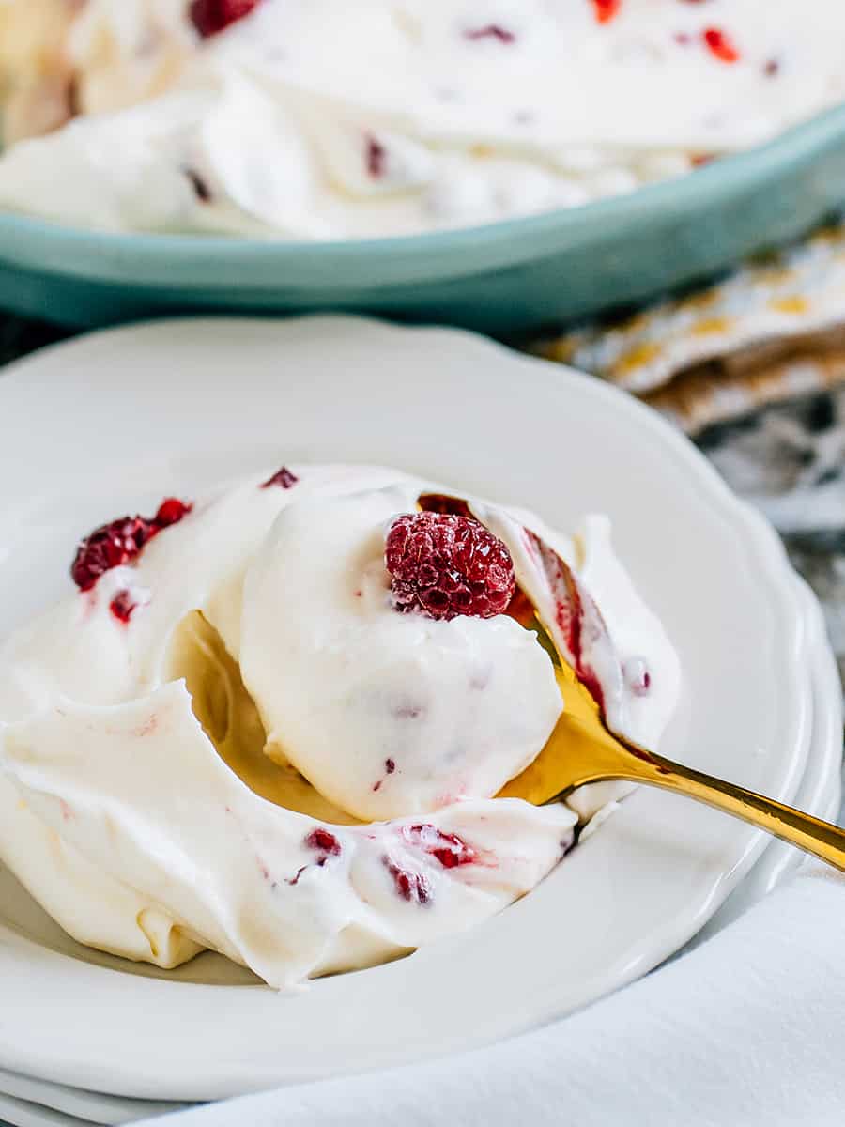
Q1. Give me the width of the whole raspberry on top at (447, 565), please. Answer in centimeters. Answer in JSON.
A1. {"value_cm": 1.9}

